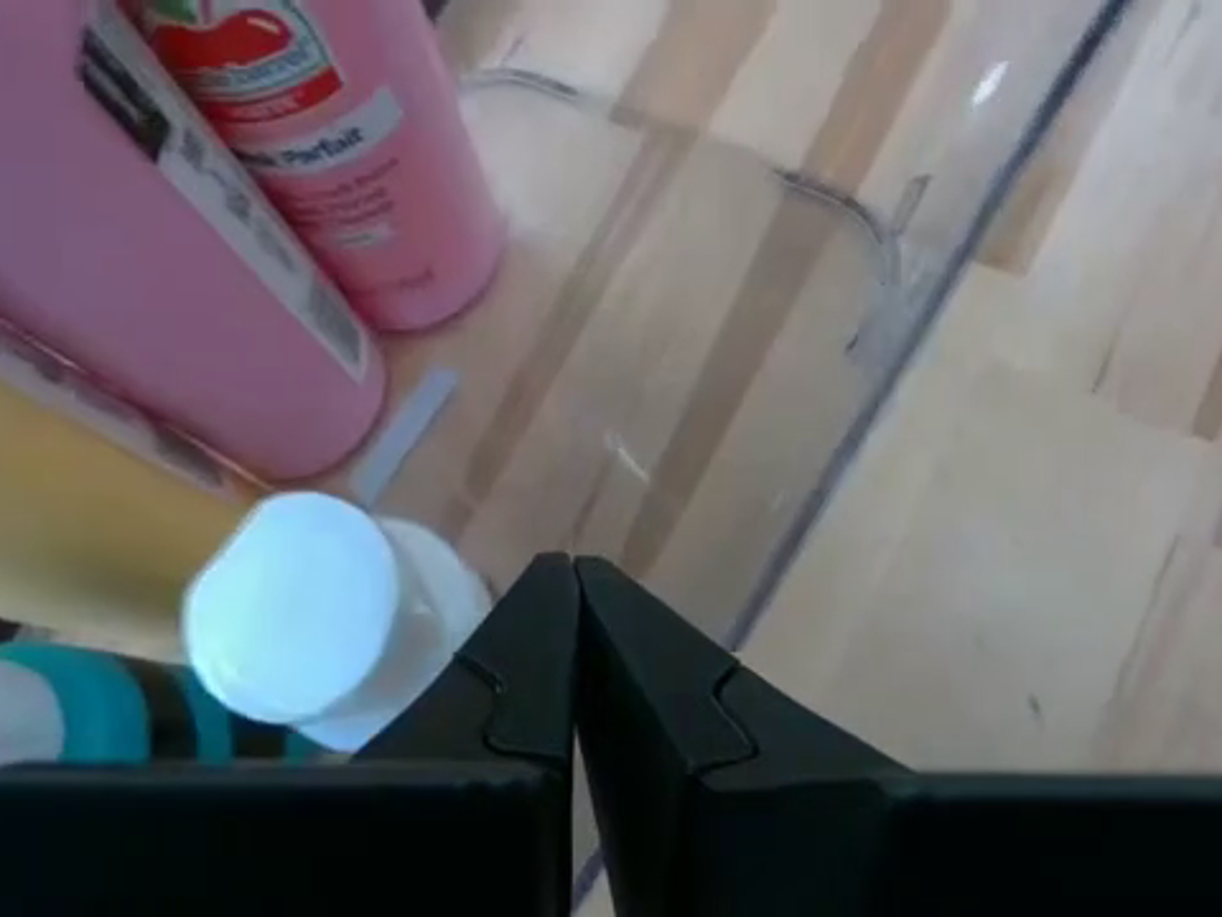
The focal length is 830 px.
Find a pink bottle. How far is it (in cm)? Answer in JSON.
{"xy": [319, 85], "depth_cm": 13.9}
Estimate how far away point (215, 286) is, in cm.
14.2
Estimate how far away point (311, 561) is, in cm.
9.7
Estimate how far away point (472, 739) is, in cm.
6.1
